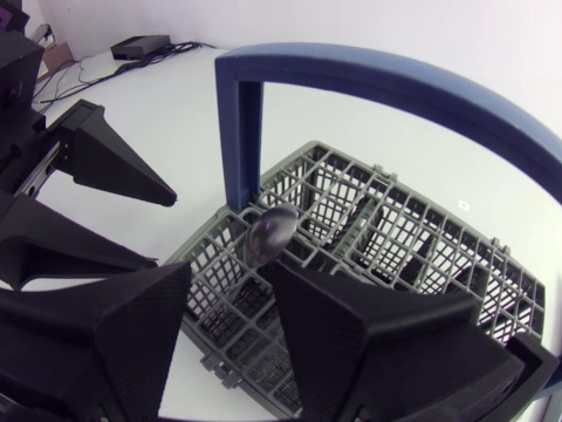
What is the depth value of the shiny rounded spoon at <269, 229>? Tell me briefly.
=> The distance between the lens and the shiny rounded spoon at <269, 229> is 5.6 inches.
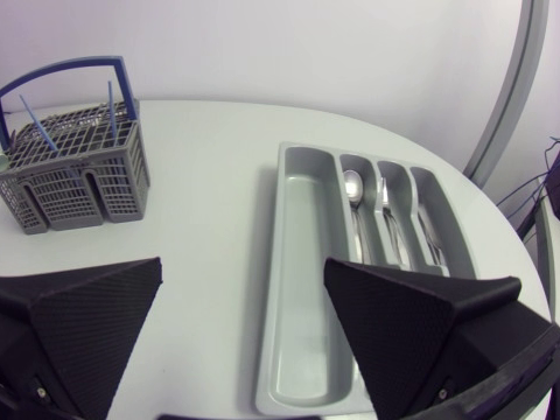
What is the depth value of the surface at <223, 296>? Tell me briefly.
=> The distance between the lens and the surface at <223, 296> is 10.8 inches.
